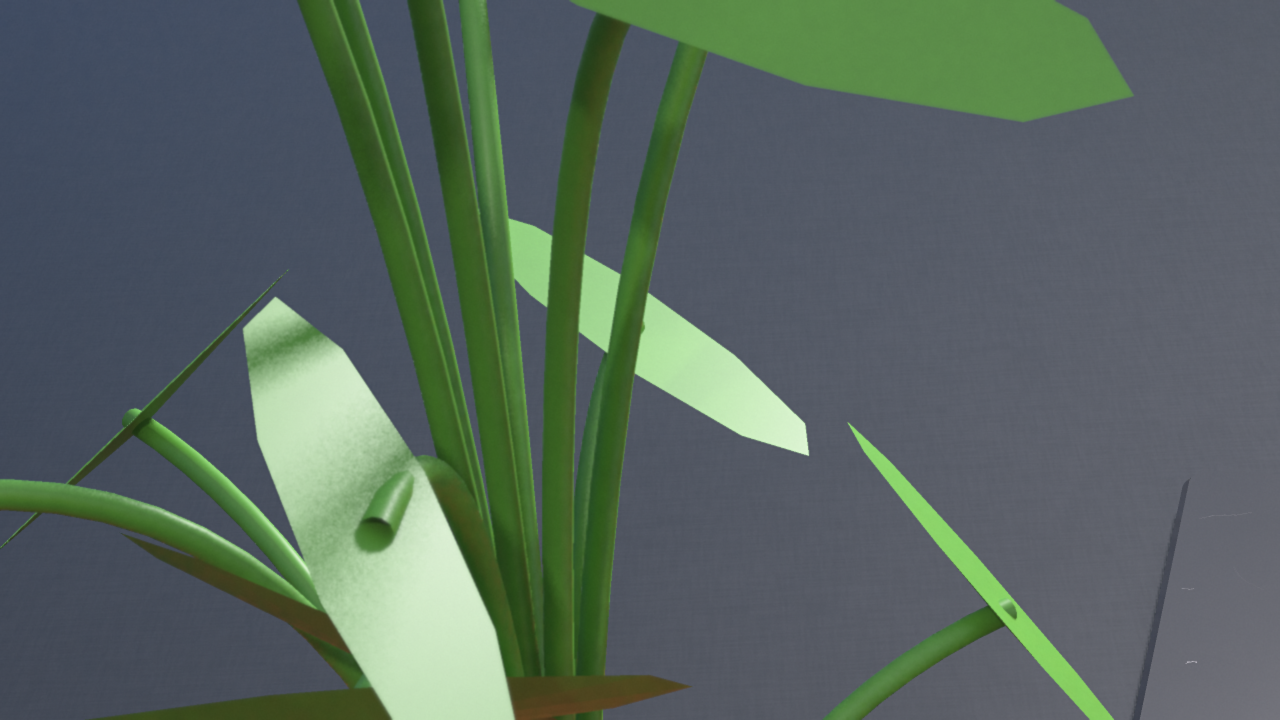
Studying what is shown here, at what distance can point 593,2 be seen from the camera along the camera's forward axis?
0.288m

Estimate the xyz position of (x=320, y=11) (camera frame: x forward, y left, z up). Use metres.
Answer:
(0.352, 0.037, 0.040)

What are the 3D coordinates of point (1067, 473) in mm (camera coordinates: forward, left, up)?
(945, -132, -35)

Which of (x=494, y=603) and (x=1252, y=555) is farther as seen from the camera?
(x=1252, y=555)

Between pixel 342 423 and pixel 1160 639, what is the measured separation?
52.9 centimetres

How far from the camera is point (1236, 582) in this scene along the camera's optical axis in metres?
0.850

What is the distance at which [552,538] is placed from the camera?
391 millimetres

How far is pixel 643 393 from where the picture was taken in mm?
1019

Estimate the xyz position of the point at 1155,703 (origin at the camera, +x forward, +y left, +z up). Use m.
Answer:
(0.794, -0.133, -0.089)

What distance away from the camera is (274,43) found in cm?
139.2

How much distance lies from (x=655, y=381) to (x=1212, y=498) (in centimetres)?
48.7

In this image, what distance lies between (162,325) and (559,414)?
73.8cm

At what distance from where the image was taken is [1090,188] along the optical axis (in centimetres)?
116.3

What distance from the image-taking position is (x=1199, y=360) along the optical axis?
1.015m

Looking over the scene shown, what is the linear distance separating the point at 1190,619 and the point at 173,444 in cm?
41.1

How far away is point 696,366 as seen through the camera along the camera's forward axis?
0.449 metres

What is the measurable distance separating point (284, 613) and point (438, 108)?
6.5 cm

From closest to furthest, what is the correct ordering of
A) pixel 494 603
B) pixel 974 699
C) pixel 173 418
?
pixel 494 603, pixel 974 699, pixel 173 418

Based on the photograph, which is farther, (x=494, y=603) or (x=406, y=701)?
(x=494, y=603)

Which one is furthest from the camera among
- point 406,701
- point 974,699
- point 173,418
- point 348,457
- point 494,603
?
point 173,418

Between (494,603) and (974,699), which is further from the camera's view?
(974,699)

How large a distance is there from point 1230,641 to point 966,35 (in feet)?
1.866

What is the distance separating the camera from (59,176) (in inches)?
49.15
